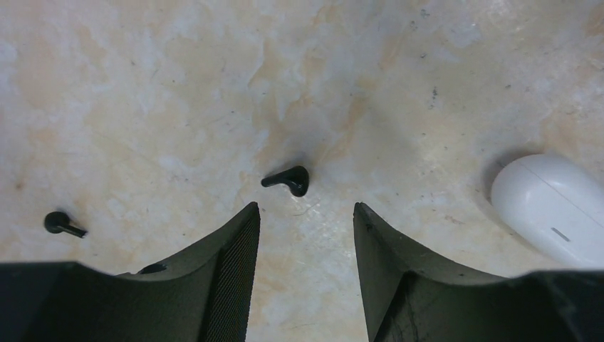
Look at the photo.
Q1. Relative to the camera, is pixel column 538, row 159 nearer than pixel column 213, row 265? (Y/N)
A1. N

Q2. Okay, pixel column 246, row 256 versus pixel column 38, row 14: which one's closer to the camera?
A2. pixel column 246, row 256

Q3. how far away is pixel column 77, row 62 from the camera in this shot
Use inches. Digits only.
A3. 8.0

